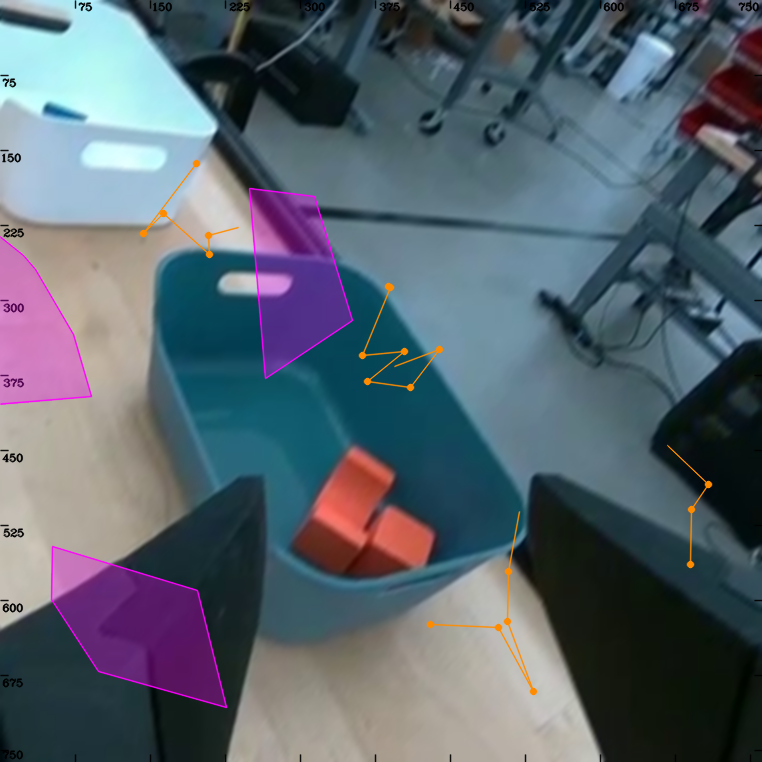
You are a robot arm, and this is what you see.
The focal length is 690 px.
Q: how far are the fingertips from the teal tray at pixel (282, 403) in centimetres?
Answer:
31.6cm
